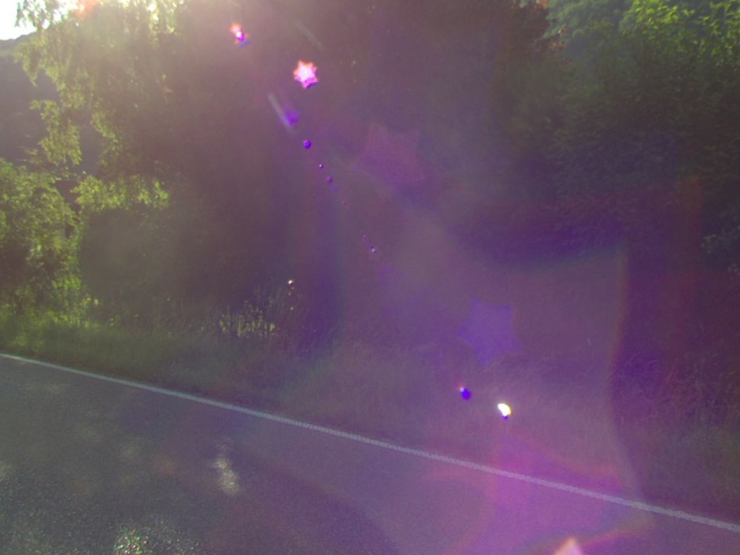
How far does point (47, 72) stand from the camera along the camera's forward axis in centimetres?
2104

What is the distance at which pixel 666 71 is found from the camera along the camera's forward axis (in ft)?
27.3

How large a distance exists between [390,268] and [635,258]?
382cm

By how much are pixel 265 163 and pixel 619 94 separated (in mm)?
4663

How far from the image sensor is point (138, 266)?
48.3 feet

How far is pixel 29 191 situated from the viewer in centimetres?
1989

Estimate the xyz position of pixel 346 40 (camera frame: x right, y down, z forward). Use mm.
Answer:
(-334, -3310, 11077)

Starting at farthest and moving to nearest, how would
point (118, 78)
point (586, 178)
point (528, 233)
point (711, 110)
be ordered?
point (118, 78)
point (528, 233)
point (586, 178)
point (711, 110)

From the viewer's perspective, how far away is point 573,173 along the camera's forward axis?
9684mm

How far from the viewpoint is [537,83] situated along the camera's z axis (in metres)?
10.5

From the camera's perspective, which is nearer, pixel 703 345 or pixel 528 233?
pixel 703 345

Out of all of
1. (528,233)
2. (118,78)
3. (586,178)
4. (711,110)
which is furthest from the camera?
(118,78)

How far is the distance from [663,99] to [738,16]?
172 cm

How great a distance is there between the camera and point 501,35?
11.4 m

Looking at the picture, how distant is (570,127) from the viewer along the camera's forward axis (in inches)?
370

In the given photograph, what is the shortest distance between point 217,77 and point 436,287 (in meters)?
4.72

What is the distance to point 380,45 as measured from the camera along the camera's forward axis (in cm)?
1123

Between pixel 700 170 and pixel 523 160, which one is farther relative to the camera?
pixel 523 160

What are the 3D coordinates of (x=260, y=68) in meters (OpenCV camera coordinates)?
(-1.61, -2.99, 11.29)

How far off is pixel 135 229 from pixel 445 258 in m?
7.01

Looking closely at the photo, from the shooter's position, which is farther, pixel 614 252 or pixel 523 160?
pixel 523 160

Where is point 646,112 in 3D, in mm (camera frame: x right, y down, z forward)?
(3068, -1779, 8694)

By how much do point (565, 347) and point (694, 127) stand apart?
3.15m
